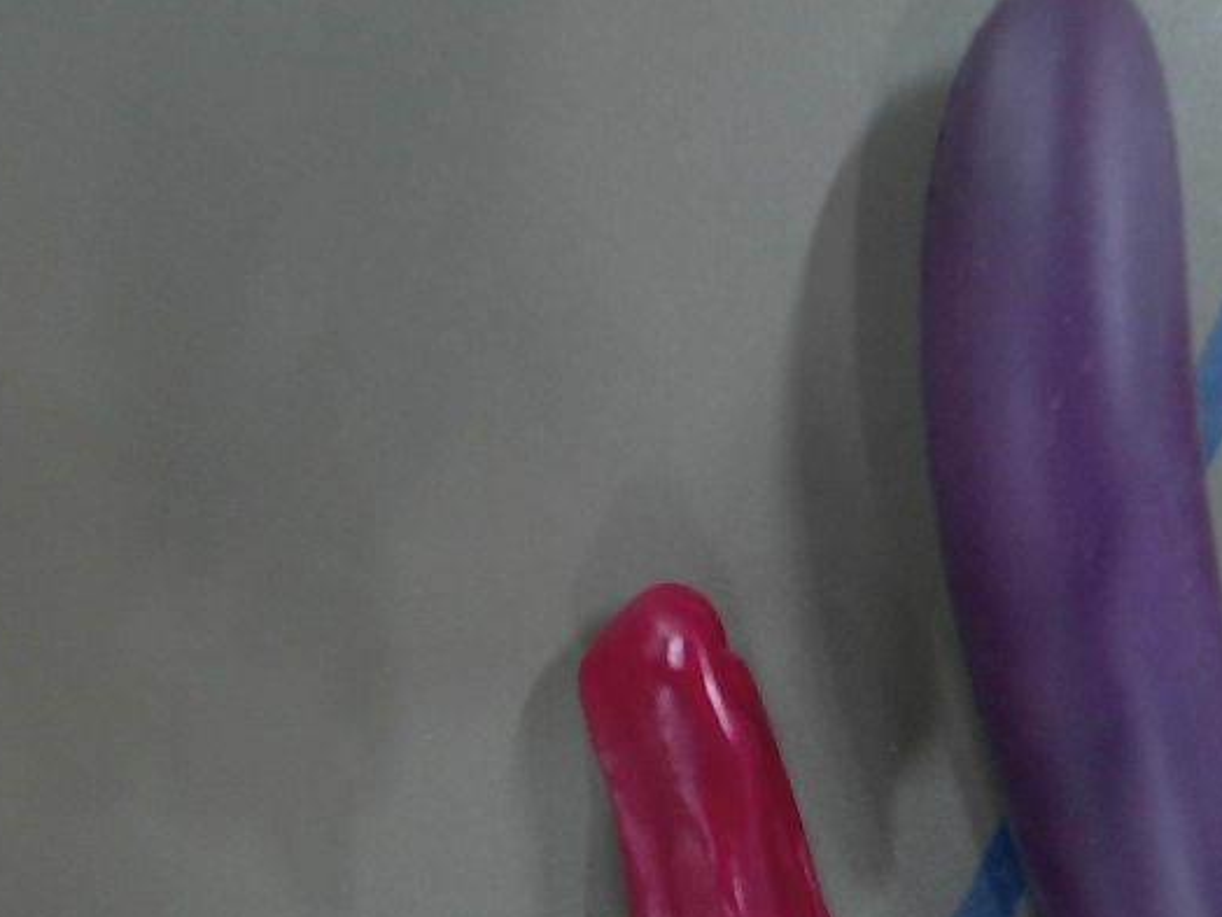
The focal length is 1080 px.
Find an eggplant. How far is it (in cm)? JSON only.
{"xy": [1064, 446], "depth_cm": 16.3}
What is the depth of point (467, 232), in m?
0.191
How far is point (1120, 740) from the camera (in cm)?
16.6
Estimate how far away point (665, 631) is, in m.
0.180
